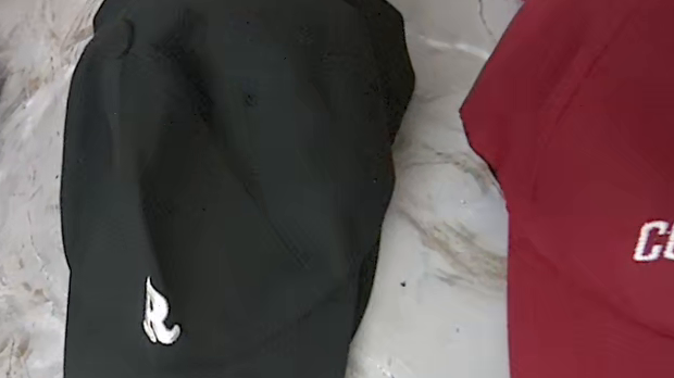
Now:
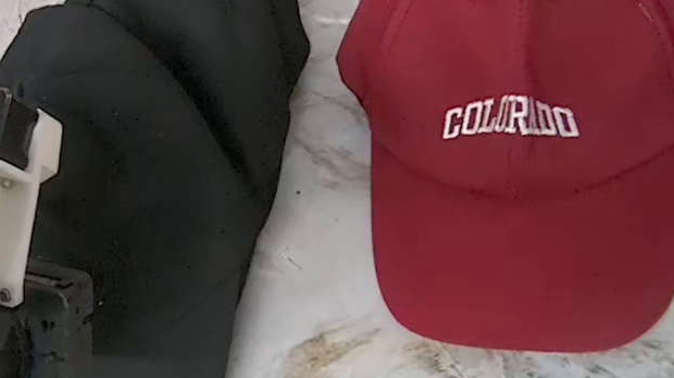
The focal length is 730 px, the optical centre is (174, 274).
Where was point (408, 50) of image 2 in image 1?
[584, 129]
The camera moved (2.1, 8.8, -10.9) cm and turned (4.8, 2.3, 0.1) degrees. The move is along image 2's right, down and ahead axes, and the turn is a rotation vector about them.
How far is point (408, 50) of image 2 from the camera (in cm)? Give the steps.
In image 1: (584, 129)
Lens distortion: small, but non-square pixels can throw off triangulation
Estimated depth ≈ 40.7 cm
